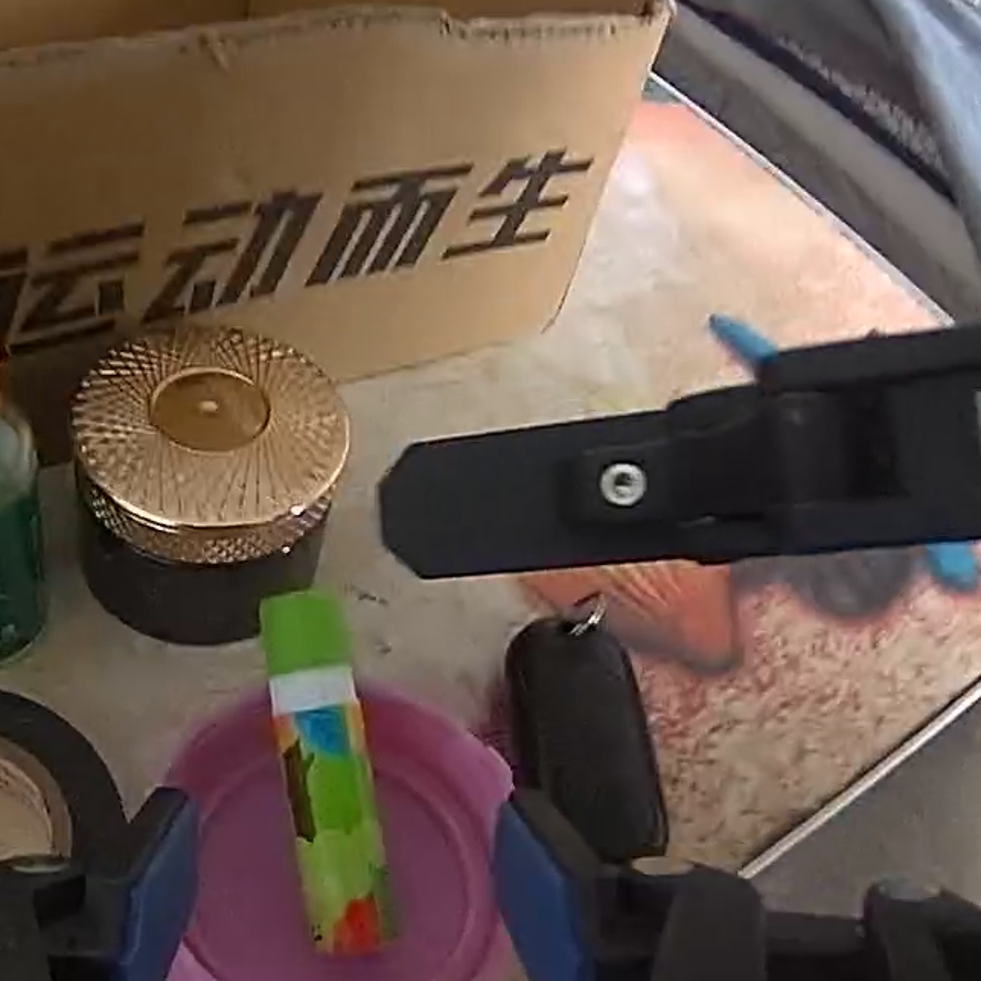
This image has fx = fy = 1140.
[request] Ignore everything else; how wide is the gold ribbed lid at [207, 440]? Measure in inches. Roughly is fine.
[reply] Somewhere near 2 in.
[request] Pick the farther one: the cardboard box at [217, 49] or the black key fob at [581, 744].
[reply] Looks like the black key fob.
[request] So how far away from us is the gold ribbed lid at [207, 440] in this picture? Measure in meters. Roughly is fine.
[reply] I'd estimate 0.22 m.
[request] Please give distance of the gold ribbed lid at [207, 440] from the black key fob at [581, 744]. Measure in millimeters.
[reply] Close to 97 mm.
